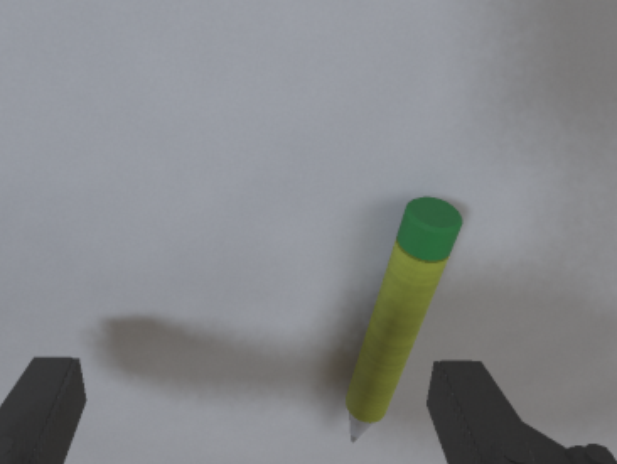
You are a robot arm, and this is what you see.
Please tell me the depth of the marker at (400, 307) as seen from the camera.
16.3 centimeters.
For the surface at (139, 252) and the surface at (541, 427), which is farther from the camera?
The surface at (541, 427).
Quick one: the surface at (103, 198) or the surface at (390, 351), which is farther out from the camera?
The surface at (390, 351).
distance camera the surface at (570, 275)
19.9 centimeters.
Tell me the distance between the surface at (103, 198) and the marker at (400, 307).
8.6 centimeters.
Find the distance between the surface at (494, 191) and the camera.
16.2 centimeters.
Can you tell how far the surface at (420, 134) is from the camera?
14.1 centimeters.
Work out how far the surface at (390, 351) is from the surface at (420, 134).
6.8 centimeters.
